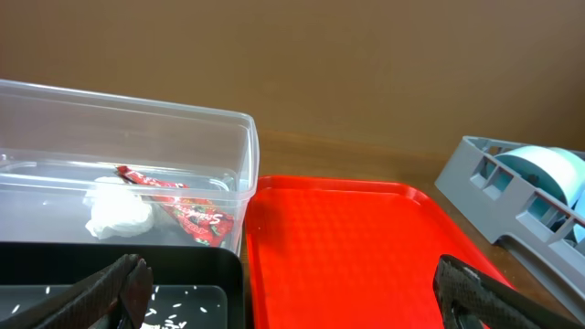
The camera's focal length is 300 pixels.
| the black tray at pixel (199, 270) side-to-side offset | 85 millimetres to the left. |
| end effector to the red tray at pixel (348, 238) axial | 226 millimetres. |
| L/R offset to the red tray at pixel (348, 238) | 71 millimetres to the right. |
